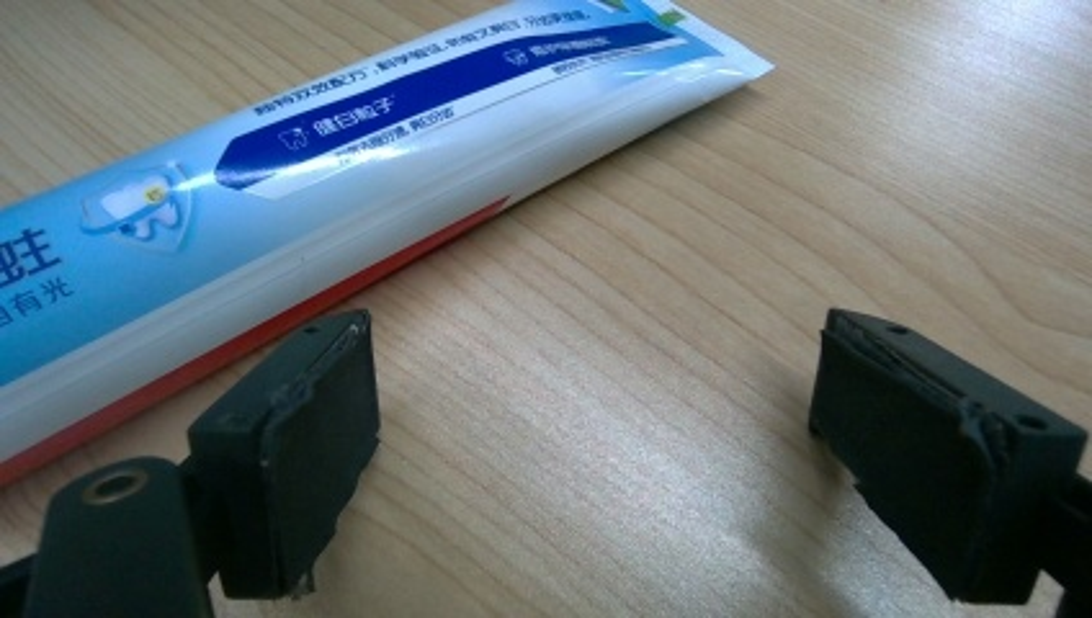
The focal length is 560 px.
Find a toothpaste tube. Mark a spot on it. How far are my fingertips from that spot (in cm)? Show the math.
Where the fingertips would meet: pixel (589, 341), depth: about 11.2 cm
Toothpaste tube: pixel (176, 256), depth: about 8.8 cm
Forward = object depth - fingertip depth = 8.8 - 11.2 = -2.4 cm
Right of the fingertips: about -6.7 cm
Down from the fingertips: about -1.5 cm
Total distance = sqrt(forward^2 + right^2 + down^2) = sqrt((-2.4)^2 + (-6.7)^2 + (-1.5)^2) = 7.3 cm
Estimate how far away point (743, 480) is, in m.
0.099
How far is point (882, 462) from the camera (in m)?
0.073
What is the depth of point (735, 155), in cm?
13.5
